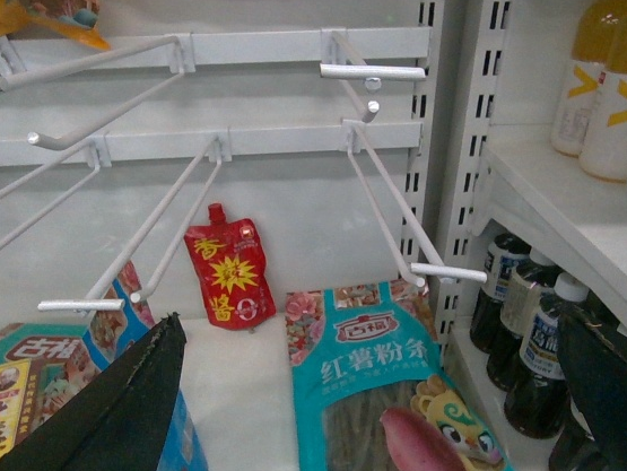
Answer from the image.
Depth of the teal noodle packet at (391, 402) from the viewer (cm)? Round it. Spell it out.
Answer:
Forty-five centimetres
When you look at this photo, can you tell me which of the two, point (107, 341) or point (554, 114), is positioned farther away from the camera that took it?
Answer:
Point (554, 114)
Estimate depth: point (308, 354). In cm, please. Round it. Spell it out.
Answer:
Fifty-five centimetres
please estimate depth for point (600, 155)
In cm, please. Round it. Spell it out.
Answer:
Forty-three centimetres
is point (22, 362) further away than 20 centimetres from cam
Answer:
Yes
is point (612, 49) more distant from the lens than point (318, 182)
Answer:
No
